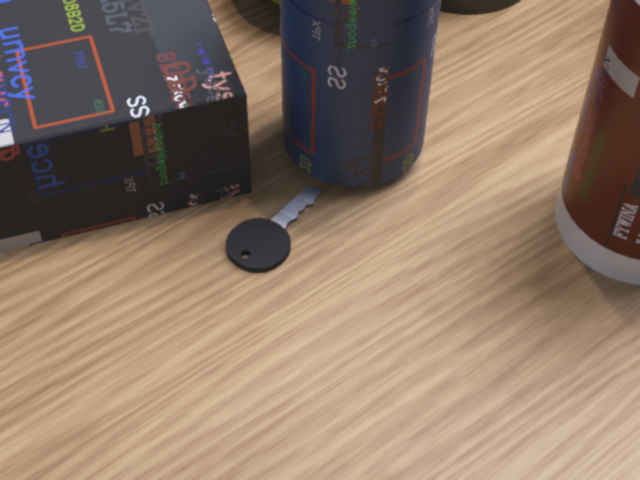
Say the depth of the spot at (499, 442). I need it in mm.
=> 390
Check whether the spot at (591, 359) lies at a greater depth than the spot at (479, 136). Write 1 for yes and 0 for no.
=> 0
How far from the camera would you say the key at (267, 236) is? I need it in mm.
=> 444
